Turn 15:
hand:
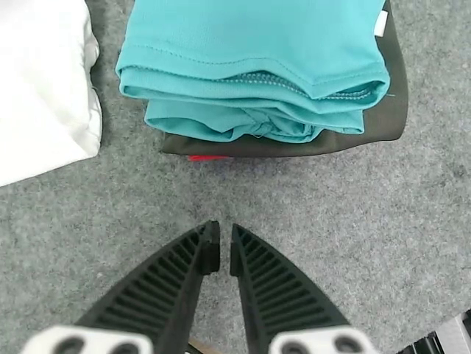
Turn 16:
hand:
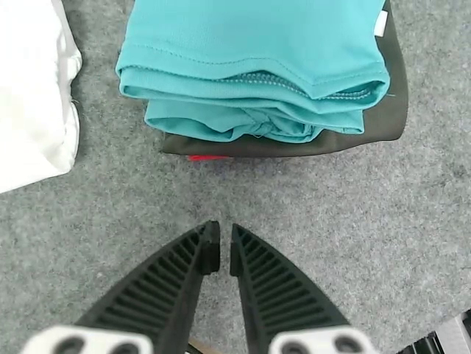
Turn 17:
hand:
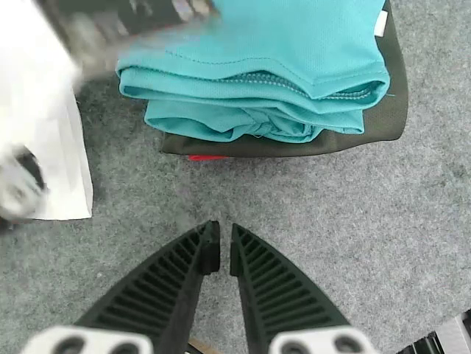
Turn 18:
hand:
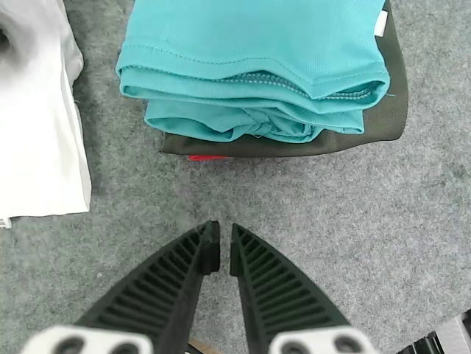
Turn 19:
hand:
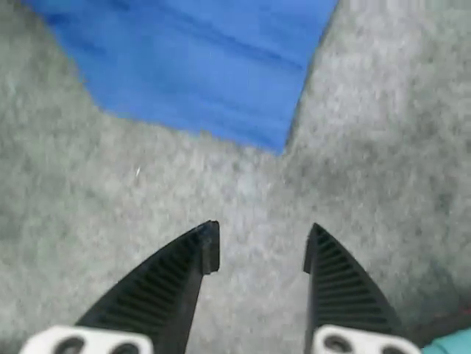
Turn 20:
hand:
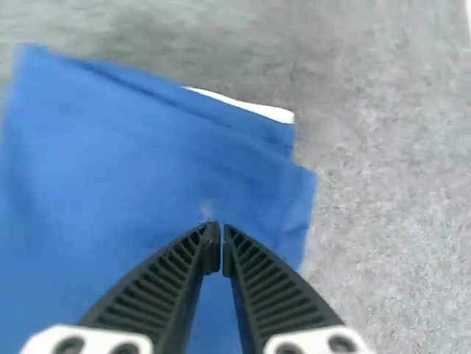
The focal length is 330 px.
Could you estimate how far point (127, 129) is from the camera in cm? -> 20.8 centimeters
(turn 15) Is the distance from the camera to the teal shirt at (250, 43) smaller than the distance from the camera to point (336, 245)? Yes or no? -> yes
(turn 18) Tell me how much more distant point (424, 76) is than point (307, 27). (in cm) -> 9.1 centimeters
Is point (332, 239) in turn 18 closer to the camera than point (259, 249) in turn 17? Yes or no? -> no
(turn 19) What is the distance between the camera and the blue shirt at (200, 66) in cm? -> 16.2 centimeters
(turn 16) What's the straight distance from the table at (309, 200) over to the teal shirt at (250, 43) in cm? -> 11.9 centimeters
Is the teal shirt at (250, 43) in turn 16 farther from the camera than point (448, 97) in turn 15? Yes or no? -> no
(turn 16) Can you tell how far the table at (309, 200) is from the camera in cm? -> 24.4 centimeters
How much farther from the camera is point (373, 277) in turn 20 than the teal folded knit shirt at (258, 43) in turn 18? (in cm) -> 10.6 centimeters
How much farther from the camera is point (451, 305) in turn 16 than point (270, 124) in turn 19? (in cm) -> 9.0 centimeters
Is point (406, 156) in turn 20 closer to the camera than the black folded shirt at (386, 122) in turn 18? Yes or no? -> no
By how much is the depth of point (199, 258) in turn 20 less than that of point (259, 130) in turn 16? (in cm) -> 8.9 centimeters
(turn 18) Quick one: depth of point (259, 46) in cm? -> 18.0 centimeters
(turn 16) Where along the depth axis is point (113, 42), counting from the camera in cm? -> 22.5 centimeters
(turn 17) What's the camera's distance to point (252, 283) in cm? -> 10.0 centimeters
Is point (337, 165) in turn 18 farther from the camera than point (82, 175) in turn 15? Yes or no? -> yes
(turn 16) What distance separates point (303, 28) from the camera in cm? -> 18.5 centimeters
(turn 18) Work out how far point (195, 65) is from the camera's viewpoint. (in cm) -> 17.6 centimeters
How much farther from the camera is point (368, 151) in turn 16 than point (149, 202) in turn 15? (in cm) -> 3.9 centimeters
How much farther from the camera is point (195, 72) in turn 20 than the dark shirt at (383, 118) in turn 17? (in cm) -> 3.3 centimeters
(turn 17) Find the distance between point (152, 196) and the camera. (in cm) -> 22.1 centimeters
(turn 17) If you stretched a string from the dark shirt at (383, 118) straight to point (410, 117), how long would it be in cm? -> 8.3 centimeters
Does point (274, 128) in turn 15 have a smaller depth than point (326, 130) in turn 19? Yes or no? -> no
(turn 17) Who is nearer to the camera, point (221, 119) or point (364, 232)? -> point (221, 119)
